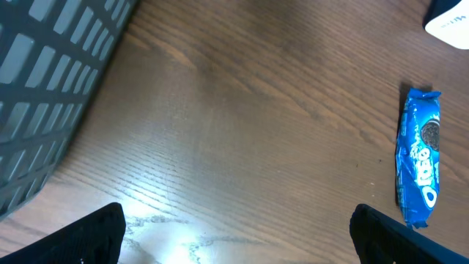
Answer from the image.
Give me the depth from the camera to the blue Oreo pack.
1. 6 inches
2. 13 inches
2
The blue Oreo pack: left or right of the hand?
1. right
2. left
1
